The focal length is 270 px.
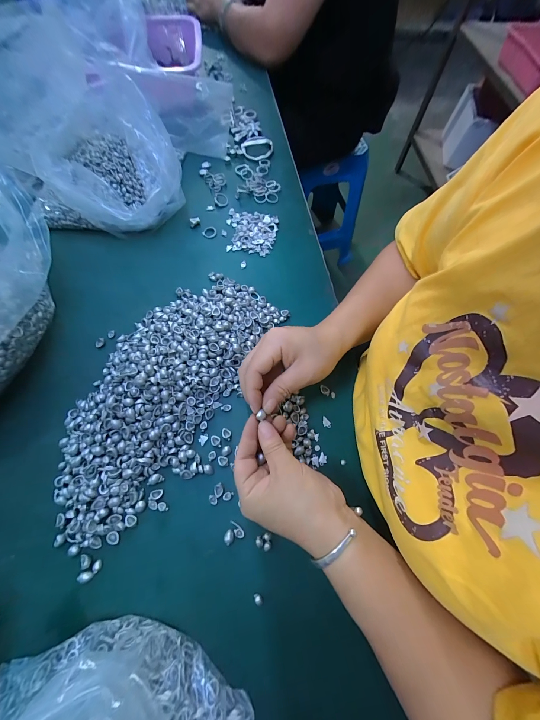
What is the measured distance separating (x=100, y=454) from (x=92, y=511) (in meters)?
0.06

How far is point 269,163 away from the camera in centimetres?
48.8

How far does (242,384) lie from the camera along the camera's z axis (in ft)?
0.87

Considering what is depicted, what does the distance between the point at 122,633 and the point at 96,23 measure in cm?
85.9

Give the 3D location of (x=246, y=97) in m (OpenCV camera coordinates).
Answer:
(-0.047, -0.519, 0.540)

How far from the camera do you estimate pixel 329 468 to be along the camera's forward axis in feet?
0.98

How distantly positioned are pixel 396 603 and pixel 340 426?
0.517 ft

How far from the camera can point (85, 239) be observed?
425 mm

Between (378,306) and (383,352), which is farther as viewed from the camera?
(378,306)

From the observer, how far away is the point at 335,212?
1293mm

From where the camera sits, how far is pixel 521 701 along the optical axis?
0.16 m

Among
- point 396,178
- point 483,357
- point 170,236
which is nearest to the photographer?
point 483,357

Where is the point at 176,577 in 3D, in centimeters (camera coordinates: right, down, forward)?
(-8.9, 20.7, 25.9)

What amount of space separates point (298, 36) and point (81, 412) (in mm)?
762

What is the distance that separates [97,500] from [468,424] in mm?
331

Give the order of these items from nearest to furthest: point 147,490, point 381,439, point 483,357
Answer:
point 483,357 → point 381,439 → point 147,490

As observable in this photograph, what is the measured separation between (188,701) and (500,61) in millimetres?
1533

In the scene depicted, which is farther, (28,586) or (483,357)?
(28,586)

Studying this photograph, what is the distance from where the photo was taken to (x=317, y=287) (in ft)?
1.30

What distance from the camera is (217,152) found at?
0.50 metres

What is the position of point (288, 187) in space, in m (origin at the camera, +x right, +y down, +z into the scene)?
(0.031, -0.296, 0.467)

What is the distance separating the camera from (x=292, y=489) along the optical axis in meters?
0.21

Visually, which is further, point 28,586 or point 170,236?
point 170,236
